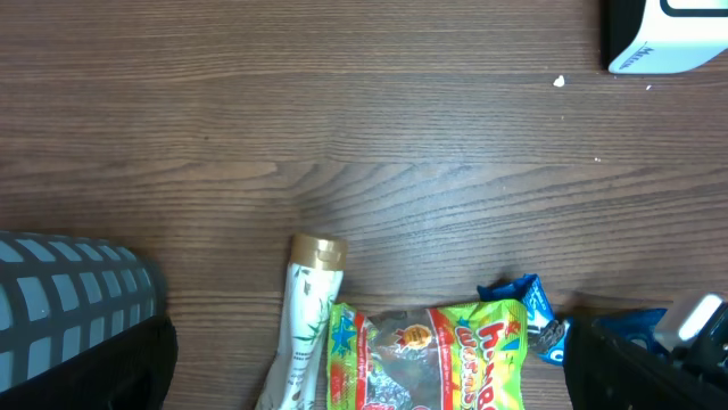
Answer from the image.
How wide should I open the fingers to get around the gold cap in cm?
2.7 cm

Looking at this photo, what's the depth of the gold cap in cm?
30.3 cm

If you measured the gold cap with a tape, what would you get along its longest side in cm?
4.6 cm

